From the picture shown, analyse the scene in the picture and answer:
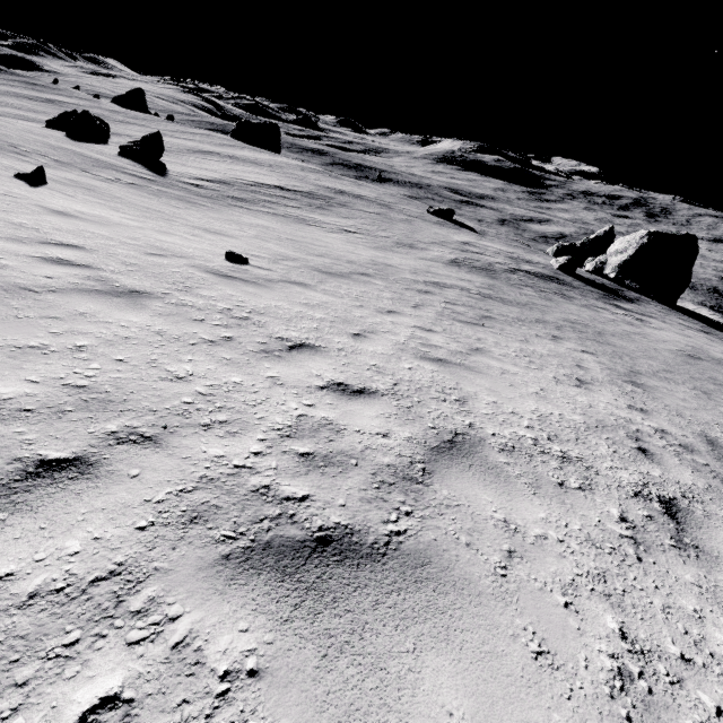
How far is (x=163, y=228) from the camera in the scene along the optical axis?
9.70 metres

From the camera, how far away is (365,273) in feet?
39.5

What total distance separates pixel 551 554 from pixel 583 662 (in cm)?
70

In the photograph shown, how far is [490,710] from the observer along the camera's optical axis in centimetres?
140

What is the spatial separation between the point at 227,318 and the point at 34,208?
237 inches

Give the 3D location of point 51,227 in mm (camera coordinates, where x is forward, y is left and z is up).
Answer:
(6148, 5274, 2277)

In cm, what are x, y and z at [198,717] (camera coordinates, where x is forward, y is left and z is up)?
(111, 50, -109)

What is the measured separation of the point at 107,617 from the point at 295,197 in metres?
30.2

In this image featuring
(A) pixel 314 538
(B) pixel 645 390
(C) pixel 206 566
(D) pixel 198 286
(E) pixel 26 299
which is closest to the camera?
(C) pixel 206 566

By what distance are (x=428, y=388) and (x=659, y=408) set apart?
581 centimetres

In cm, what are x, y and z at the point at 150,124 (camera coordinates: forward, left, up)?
(7212, 4204, 4722)

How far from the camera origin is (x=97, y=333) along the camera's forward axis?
10.5 feet

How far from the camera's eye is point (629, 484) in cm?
367

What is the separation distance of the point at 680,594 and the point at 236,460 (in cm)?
305

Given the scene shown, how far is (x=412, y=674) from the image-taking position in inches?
55.9

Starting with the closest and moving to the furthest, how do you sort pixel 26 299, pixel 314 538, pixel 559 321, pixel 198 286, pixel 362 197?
pixel 314 538
pixel 26 299
pixel 198 286
pixel 559 321
pixel 362 197

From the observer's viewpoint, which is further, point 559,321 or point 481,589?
point 559,321

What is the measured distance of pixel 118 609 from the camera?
130 centimetres

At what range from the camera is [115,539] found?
1531mm

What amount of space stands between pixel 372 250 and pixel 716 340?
22788 mm

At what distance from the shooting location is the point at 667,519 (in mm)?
3262

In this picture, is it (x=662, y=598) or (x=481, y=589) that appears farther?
(x=662, y=598)

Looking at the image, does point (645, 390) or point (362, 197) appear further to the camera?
point (362, 197)
